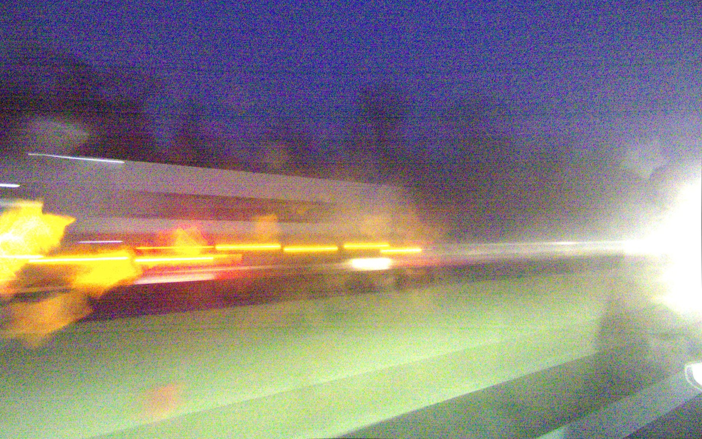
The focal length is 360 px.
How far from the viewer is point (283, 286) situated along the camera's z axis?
4722 mm

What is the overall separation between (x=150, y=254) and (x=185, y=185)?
8.81ft

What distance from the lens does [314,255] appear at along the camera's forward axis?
16.2 meters

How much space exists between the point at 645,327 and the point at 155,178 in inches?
557

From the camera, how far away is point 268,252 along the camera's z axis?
15.1 metres

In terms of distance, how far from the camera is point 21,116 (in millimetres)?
26968

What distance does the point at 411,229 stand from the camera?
750 inches

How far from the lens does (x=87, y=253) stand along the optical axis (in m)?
12.0

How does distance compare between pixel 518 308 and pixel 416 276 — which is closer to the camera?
pixel 518 308

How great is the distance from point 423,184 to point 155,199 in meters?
12.7

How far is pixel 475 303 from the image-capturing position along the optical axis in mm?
3664

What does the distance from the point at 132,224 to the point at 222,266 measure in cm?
340

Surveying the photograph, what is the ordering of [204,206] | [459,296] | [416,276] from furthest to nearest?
[204,206] > [416,276] > [459,296]

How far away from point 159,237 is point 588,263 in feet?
42.7

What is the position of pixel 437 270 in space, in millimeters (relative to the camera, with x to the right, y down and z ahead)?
(1419, 790, 6120)

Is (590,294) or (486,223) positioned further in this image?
(486,223)

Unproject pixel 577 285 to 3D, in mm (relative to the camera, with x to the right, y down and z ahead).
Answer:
(2916, 795, 4681)

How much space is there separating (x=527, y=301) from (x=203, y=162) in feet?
42.3

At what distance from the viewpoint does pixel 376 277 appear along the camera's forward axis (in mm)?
5453

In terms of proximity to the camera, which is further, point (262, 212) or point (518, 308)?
point (262, 212)

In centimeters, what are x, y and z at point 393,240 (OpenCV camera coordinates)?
(201, 88, 1839)

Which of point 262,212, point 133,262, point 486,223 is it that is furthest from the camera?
point 486,223

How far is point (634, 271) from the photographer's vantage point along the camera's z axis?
218 inches
